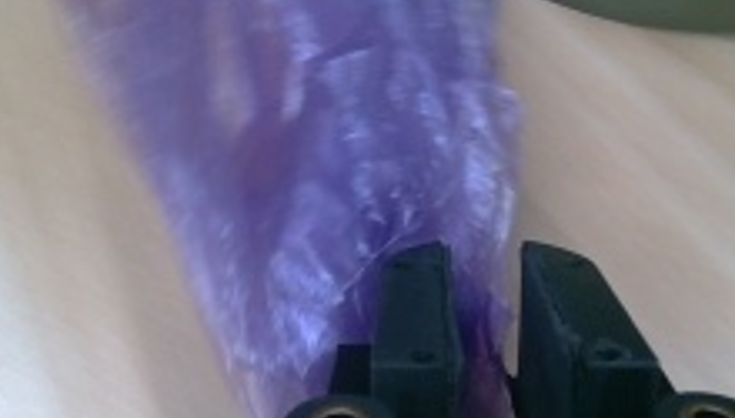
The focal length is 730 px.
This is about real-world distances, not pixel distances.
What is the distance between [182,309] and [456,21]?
8.8 cm

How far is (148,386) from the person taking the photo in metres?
0.119

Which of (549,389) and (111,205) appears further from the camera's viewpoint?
(111,205)

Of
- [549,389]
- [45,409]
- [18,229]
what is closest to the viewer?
[549,389]

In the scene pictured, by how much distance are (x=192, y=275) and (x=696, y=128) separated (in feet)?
0.347

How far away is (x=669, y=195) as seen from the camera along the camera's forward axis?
0.139 meters

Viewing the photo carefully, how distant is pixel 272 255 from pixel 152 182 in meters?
0.034

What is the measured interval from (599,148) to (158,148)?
8.6 cm

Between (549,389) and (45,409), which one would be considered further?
(45,409)

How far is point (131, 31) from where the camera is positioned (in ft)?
0.540

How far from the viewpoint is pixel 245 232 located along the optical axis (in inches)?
4.61

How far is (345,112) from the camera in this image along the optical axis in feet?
0.455

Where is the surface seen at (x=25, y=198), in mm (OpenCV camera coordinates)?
(-64, -2, 141)

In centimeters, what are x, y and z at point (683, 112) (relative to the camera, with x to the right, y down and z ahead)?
(6.8, -2.1, 15.2)

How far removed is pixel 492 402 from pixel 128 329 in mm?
65

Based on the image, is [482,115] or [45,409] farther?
[482,115]

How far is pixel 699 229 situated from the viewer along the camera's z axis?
0.442 feet

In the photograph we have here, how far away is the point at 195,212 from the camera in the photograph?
12.1cm

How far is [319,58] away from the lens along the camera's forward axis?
151 millimetres

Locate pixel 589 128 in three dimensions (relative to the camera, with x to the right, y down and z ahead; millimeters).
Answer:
(46, -17, 149)

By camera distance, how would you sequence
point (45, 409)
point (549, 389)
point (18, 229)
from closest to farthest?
point (549, 389)
point (45, 409)
point (18, 229)

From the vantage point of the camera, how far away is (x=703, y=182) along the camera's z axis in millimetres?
141

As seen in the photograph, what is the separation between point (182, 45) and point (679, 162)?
0.351 feet
